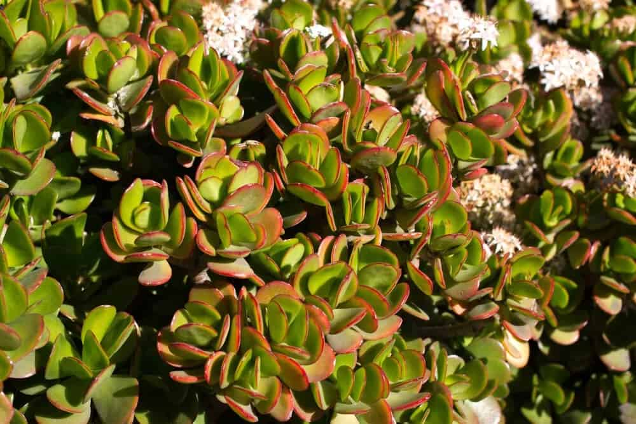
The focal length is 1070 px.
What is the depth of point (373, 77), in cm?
73.6
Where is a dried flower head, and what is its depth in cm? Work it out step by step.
Pixel: (567, 67)
Opposite edges: (532, 60), (602, 74)
Size in pixels = sqrt((602 - 532)^2 + (74 - 60)^2) = 71 px
True size ≈ 5.6 cm
Distance from the camera = focal length * true size / size in pixels = 1070 * 5.6 / 71 = 84.4 cm
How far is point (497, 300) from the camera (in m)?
0.722
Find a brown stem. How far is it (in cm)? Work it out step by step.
Pixel: (453, 329)
Opposite edges: (417, 334), (493, 320)
Size in pixels = sqrt((493 - 417)^2 + (334 - 320)^2) = 77 px
True size ≈ 5.5 cm
Distance from the camera = focal length * true size / size in pixels = 1070 * 5.5 / 77 = 76.4 cm
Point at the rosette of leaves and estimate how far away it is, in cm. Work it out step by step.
Pixel: (194, 102)
Opposite edges: (182, 163), (203, 44)
Size in pixels = sqrt((203 - 182)^2 + (163 - 44)^2) = 121 px
True size ≈ 7.6 cm
Distance from the camera = focal length * true size / size in pixels = 1070 * 7.6 / 121 = 67.2 cm
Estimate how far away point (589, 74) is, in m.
0.841
